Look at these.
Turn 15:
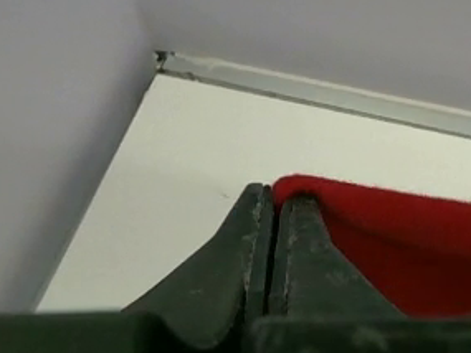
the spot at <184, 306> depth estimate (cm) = 8.3
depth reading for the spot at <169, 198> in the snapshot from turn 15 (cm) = 68.0
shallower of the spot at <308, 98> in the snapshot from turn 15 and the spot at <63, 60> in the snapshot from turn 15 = spot at <63, 60> in the snapshot from turn 15
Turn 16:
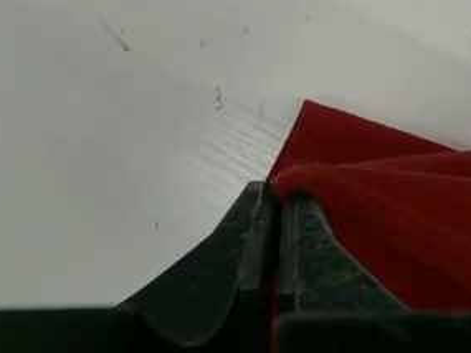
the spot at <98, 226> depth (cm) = 29.4
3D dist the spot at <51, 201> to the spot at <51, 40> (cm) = 7.4
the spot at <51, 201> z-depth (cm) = 30.0
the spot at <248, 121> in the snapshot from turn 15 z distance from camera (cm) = 72.1
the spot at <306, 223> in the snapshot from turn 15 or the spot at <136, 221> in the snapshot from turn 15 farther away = spot at <136, 221> in the snapshot from turn 15
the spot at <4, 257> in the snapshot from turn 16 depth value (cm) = 30.4
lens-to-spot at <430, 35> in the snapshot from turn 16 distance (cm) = 26.4
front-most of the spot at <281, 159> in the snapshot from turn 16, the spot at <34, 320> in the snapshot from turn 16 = spot at <34, 320> in the snapshot from turn 16
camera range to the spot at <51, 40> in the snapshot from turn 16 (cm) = 30.4
